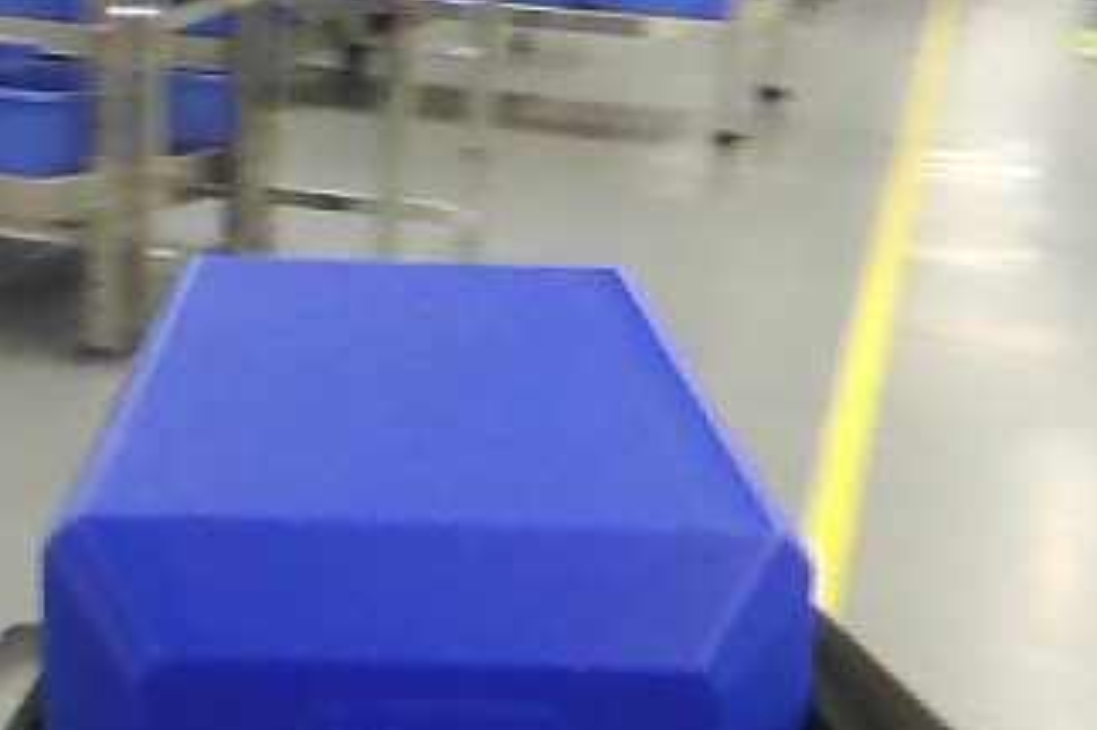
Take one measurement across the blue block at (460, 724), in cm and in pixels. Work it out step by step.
Physical size: about 4.6 cm
Edges: (49, 724), (803, 724)
Size in the image = 803 - 49 = 754 px
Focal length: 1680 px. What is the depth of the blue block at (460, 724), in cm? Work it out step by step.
Distance = focal length * physical size / size in the image = 1680 * 4.6 / 754 = 10.2 cm
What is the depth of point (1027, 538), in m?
2.500
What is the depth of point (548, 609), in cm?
10.1
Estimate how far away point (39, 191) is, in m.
2.895
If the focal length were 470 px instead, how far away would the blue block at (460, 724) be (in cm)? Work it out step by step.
Distance = focal length * physical size / size in the image = 470 * 4.6 / 754 = 2.9 cm
